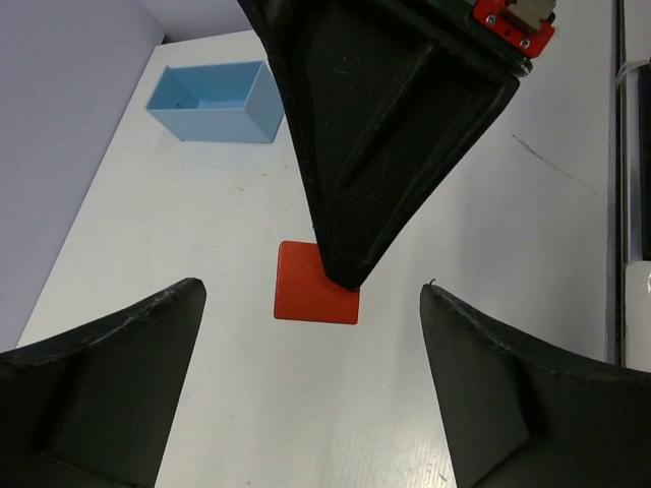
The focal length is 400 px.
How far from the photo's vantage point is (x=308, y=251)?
14.3 centimetres

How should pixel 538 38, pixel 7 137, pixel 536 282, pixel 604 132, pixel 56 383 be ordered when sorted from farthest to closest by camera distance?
pixel 7 137 > pixel 604 132 > pixel 536 282 > pixel 538 38 > pixel 56 383

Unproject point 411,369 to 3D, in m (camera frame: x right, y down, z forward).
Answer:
(0.078, 0.110, 0.361)

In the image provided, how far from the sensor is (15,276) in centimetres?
54.7

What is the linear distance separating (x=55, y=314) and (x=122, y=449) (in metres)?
0.564

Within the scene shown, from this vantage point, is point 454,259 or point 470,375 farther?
point 454,259

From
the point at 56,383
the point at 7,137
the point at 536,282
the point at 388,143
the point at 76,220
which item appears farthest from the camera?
the point at 76,220

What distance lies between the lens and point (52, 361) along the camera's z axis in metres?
0.074

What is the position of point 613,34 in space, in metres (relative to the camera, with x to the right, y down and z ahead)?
(0.304, -0.226, 0.417)

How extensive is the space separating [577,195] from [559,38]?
19.8 cm

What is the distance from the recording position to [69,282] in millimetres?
565

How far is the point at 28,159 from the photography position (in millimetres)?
548

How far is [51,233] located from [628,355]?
705 millimetres

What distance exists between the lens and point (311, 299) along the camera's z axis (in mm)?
141

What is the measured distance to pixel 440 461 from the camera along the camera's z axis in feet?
1.070

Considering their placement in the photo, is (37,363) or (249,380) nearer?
(37,363)

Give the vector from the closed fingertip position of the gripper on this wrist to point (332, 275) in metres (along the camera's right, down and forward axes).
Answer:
(0.008, -0.007, -0.013)

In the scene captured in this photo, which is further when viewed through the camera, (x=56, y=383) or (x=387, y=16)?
(x=387, y=16)

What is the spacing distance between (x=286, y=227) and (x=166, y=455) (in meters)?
0.276

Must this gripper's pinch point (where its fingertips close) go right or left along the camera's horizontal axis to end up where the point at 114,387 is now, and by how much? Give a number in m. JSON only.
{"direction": "left", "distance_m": 0.042}

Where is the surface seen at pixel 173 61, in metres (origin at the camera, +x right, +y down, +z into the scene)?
(-0.262, -0.322, 0.684)

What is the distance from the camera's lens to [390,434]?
1.139ft

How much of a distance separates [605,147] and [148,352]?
0.430 metres

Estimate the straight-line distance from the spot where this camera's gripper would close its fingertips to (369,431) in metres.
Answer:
0.256

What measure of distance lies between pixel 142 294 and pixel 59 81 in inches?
13.70

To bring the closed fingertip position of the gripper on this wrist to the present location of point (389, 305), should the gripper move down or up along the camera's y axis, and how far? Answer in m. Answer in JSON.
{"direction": "down", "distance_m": 0.040}

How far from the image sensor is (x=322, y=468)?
356 millimetres
